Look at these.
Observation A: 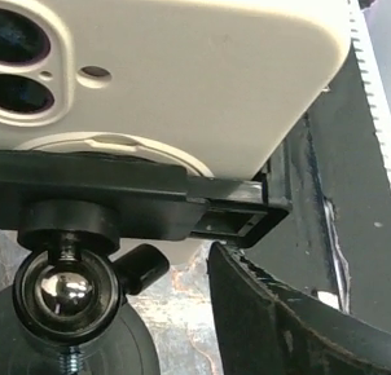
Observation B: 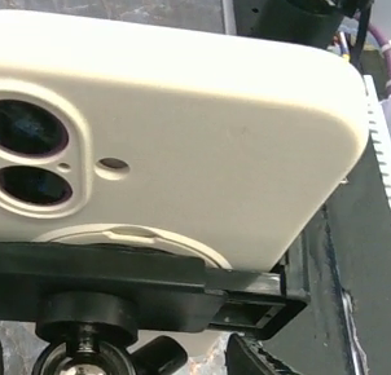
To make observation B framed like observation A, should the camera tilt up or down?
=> down
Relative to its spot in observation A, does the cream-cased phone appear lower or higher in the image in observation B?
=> lower
